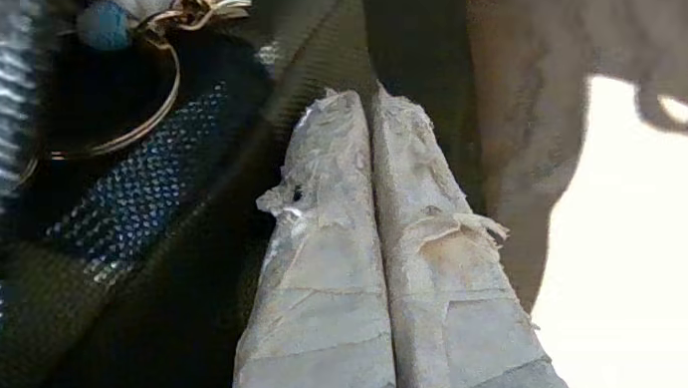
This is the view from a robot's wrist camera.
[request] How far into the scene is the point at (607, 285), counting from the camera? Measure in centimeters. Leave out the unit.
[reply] 24.6
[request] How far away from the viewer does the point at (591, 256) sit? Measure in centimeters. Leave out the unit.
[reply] 24.2
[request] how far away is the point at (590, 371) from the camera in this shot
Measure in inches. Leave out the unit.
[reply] 10.8
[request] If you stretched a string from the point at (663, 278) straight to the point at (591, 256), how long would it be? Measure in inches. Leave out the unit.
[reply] 1.0
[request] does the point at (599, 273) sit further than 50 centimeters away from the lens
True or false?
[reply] False
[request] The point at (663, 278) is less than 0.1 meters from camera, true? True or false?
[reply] False
